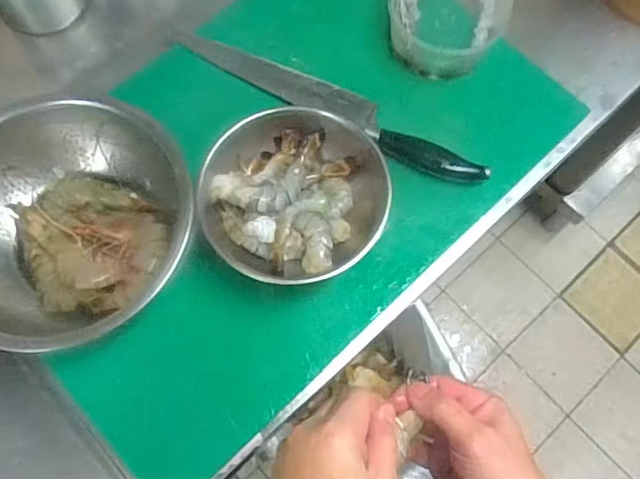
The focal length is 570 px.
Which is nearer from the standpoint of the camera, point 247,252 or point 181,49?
point 247,252

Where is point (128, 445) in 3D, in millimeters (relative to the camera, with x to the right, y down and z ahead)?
(-171, 184, 509)

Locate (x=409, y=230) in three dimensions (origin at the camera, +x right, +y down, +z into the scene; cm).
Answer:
(8.9, -0.9, 56.7)

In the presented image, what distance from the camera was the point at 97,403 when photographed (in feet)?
1.663

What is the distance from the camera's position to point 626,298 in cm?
143.8

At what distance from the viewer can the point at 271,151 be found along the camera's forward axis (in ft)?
1.885

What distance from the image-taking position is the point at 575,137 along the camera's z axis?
2.074 feet

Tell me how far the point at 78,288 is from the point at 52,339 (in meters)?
0.051

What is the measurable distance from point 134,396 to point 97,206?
18.6 cm

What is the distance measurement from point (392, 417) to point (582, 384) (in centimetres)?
112.1

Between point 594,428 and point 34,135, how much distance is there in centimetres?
132.2

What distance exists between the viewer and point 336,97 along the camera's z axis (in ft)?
2.025

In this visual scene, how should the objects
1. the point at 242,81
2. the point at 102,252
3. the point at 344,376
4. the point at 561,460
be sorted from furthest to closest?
the point at 561,460
the point at 344,376
the point at 242,81
the point at 102,252

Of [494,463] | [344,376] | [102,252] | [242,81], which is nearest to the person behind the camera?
[494,463]

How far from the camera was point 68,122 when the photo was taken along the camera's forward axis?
0.551 metres

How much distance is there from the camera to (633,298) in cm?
143.8

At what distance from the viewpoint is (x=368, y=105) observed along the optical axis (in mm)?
613

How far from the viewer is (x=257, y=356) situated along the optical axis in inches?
21.65

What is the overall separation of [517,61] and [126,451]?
56.3 centimetres

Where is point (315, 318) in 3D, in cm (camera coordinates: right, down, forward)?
(-0.5, 7.7, 55.4)

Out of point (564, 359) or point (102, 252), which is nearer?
point (102, 252)

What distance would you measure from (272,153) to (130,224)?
15.4 centimetres

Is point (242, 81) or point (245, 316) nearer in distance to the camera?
point (245, 316)
